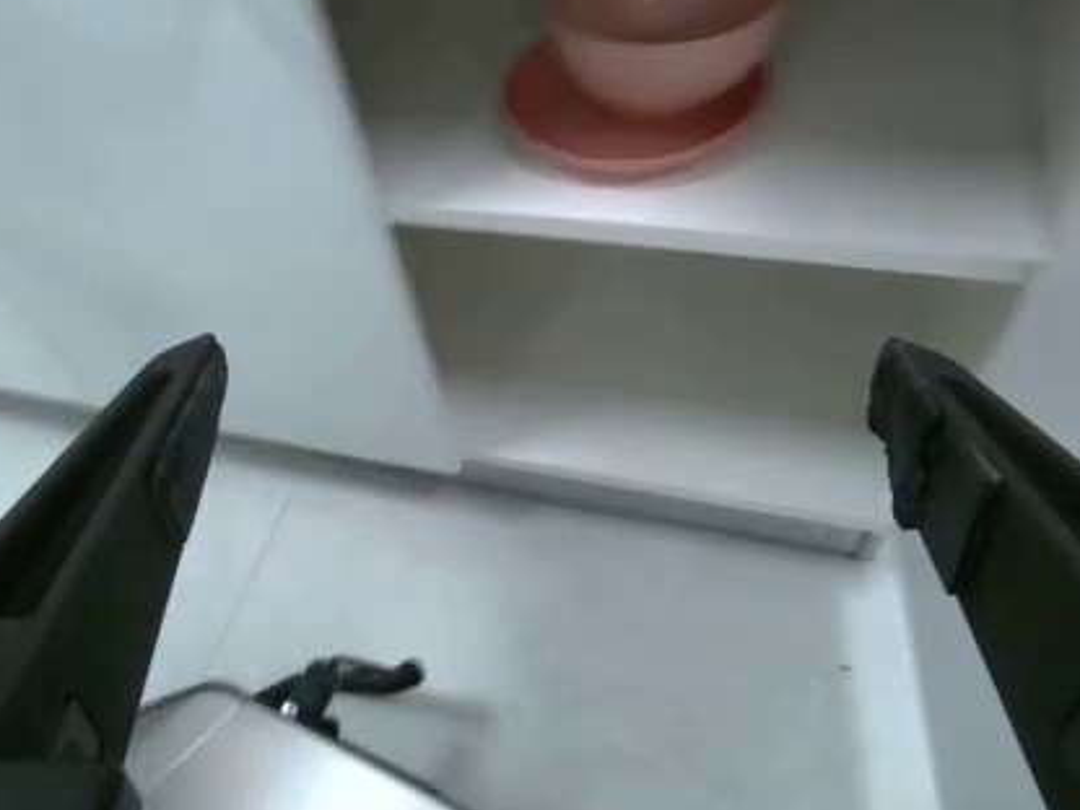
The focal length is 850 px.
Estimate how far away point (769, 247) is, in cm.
46.7
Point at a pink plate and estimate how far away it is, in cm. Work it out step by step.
Pixel: (606, 146)
Edges: (505, 102), (743, 127)
Span in pixels = √((743 − 505)² + (127 − 102)²) = 239 px
True span ≈ 15.0 cm
Distance from the camera = focal length × true span ÷ span in pixels = 850 × 15.0 ÷ 239 = 53.3 cm
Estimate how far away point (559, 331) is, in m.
0.80
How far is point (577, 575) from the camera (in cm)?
79.0
